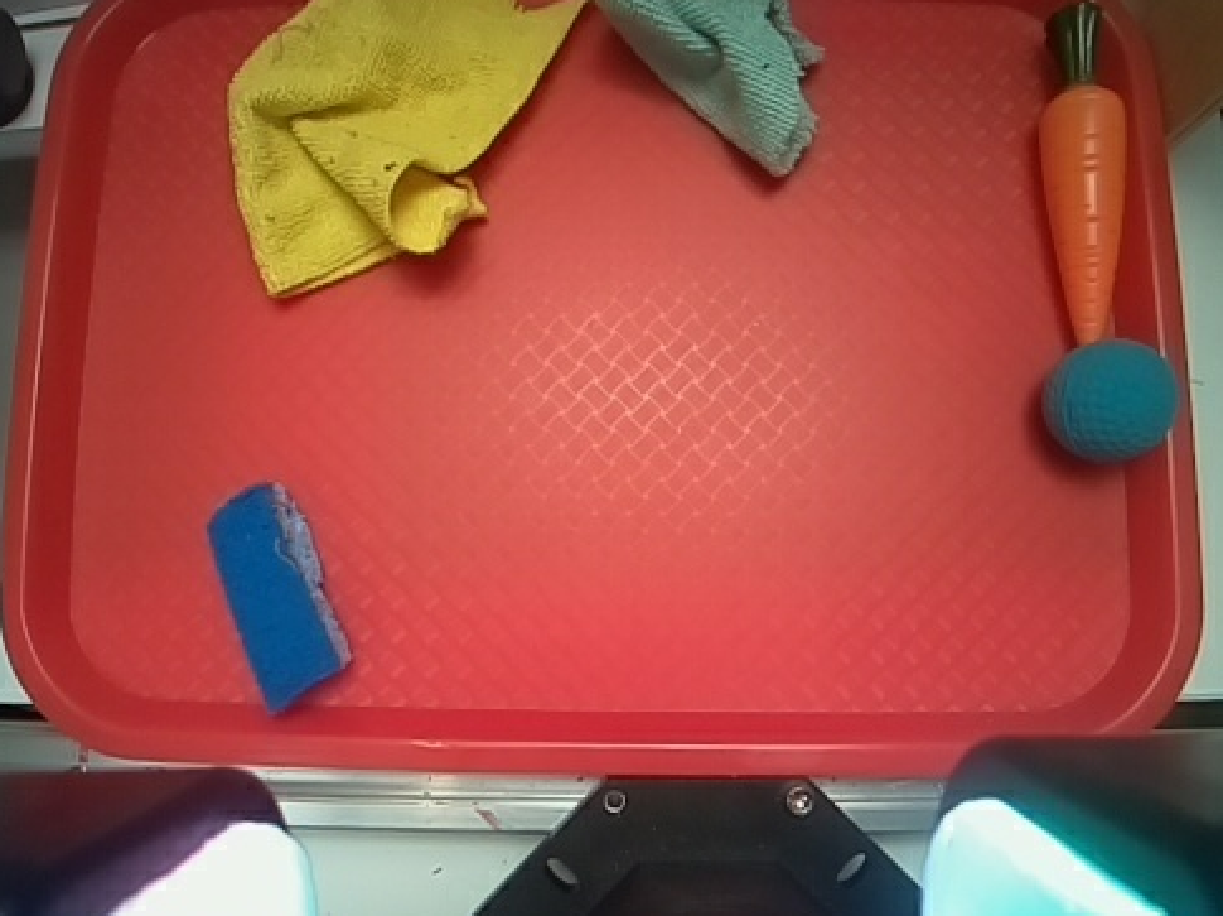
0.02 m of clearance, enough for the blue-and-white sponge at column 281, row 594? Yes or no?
No
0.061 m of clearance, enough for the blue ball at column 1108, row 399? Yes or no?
Yes
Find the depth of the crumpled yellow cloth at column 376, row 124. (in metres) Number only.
0.300
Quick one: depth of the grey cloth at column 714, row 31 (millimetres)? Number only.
282
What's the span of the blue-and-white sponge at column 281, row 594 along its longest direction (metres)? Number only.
0.071
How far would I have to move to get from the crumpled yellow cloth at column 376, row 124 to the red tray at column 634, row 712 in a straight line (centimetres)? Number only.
23.2
